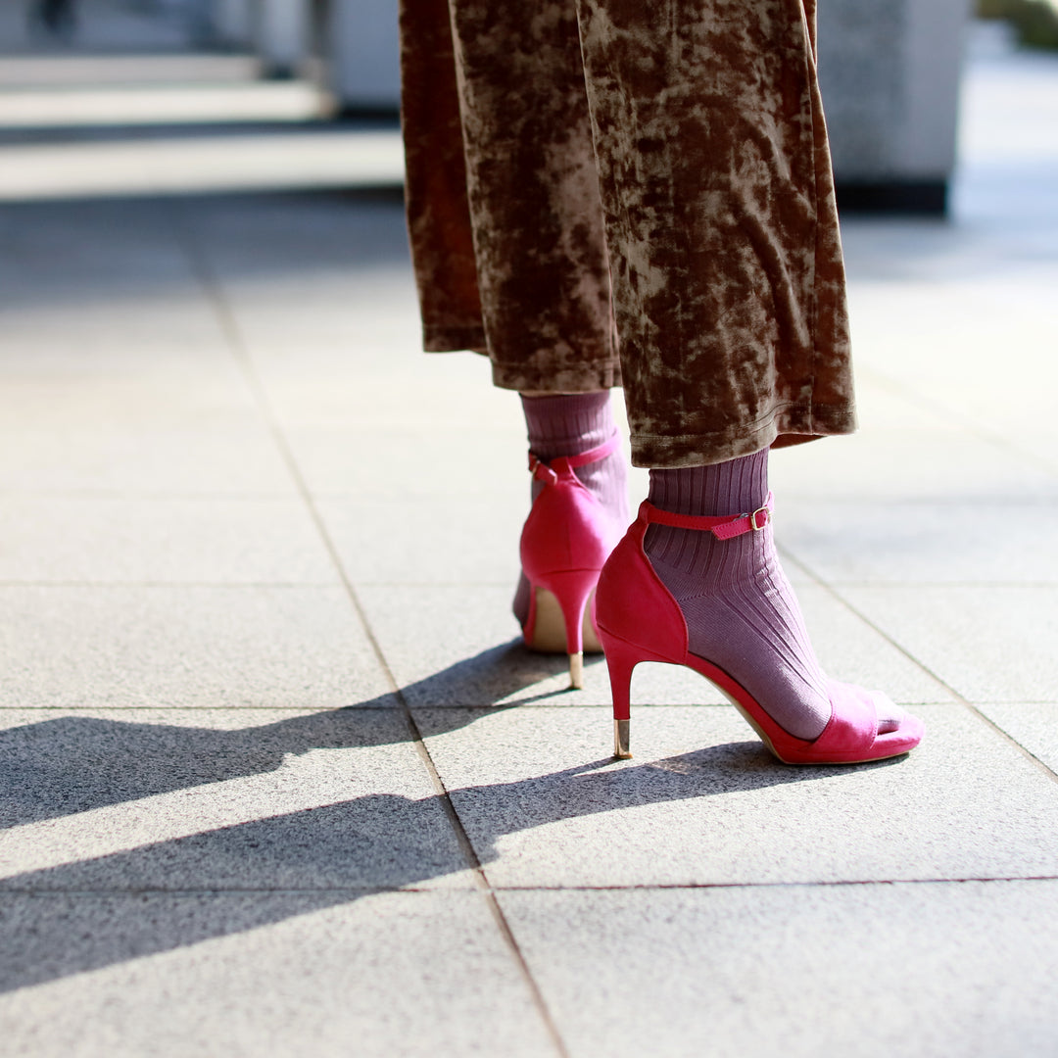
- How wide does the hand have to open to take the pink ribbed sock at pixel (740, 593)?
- I'd estimate 0.07 m.
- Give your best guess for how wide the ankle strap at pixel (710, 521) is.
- About 0.01 m.
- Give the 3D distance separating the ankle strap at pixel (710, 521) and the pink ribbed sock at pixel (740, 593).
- Looks like 0.05 m.
